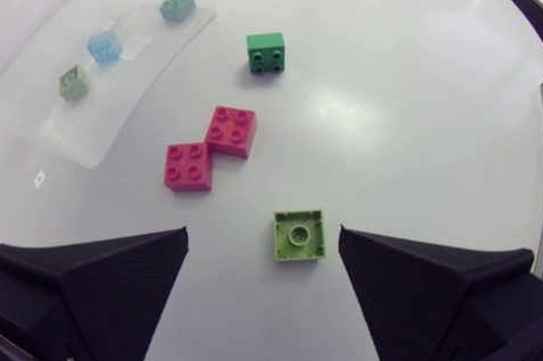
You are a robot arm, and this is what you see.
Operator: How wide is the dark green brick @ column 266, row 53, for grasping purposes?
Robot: Maybe 3.0 cm.
